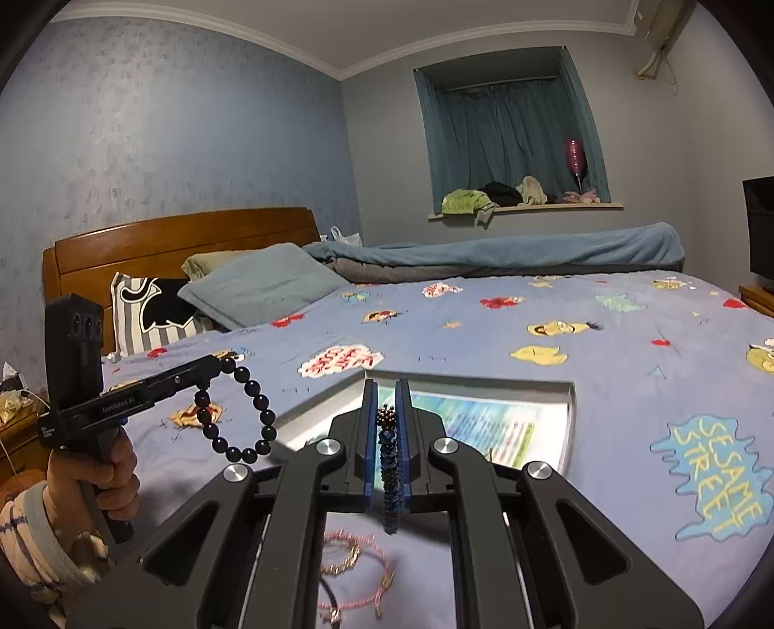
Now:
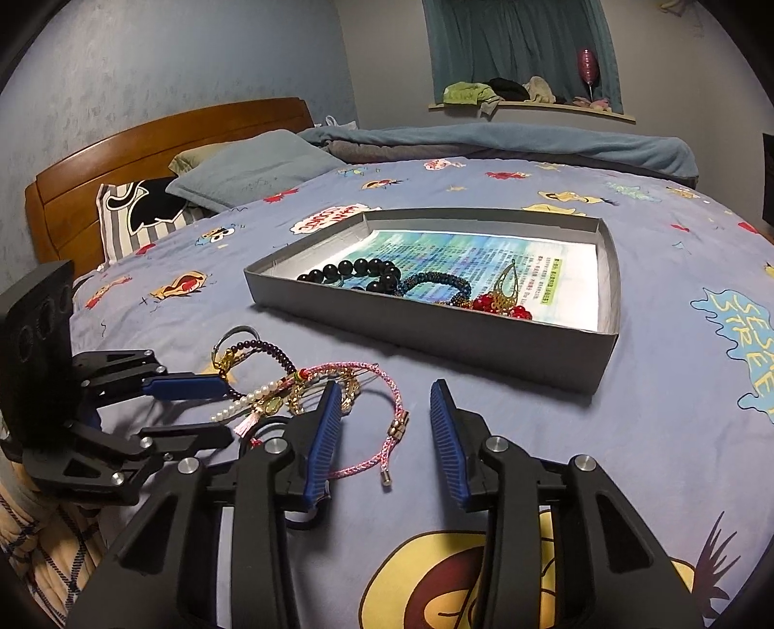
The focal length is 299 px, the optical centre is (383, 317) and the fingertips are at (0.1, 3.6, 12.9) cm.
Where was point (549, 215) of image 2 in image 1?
[530, 375]
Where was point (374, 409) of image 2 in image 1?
[371, 567]
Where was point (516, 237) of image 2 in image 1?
[498, 402]
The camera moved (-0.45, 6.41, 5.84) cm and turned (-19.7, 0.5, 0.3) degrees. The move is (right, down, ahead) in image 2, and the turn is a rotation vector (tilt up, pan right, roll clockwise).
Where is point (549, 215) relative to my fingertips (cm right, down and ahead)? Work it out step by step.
Match in image 1: (530, 375)
Lens distortion: too large to triangulate
Depth ≈ 24.2 cm
Right of the camera ≈ 16.0 cm
Down from the camera ≈ -9.9 cm
From the fingertips = (right, down, depth) − fingertips = (16.0, -9.9, 24.2) − (0.1, 3.6, 12.9) = (15.9, -13.5, 11.3) cm
Between the fingers? no
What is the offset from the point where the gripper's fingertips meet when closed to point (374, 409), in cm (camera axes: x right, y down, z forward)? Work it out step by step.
Match in image 1: (371, 567)
Lens distortion: too large to triangulate
Depth ≈ 13.8 cm
Right of the camera ≈ -0.4 cm
Down from the camera ≈ 4.4 cm
From the fingertips = (right, down, depth) − fingertips = (-0.4, 4.4, 13.8) − (0.1, 3.6, 12.9) = (-0.5, 0.8, 0.9) cm
Between the fingers? maybe
